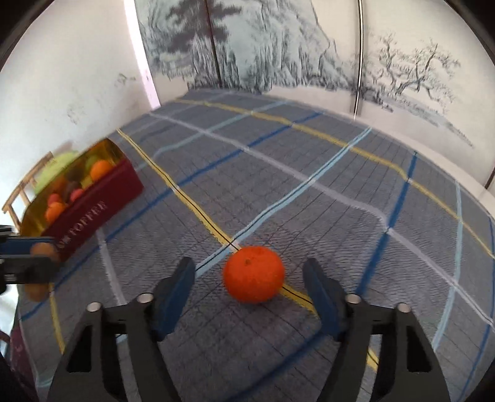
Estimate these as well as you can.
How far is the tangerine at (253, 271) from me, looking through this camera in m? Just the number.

0.105

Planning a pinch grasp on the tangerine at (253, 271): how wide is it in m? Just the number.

0.037

